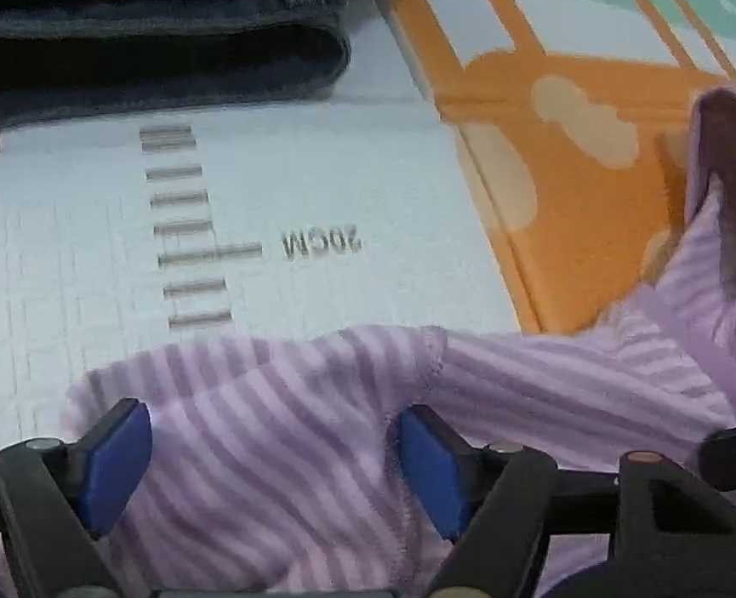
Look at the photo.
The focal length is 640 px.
Straight-line distance, the play mat at (19, 275) to the shirt at (276, 427)? Tell me briefly. -> Approximately 9.9 cm.
What's the depth of the shirt at (276, 427) in this frame? Answer in a sentence. -> The shirt at (276, 427) sits about 14.6 cm away.
Where along the depth axis is the play mat at (19, 275), counting from the camera? Answer in a sentence. -> It's about 17.7 cm away.
Which is closer to where the photo was taken from, pixel (442, 263) or pixel (64, 312)? Tell me briefly. -> Pixel (64, 312), by the look of it.
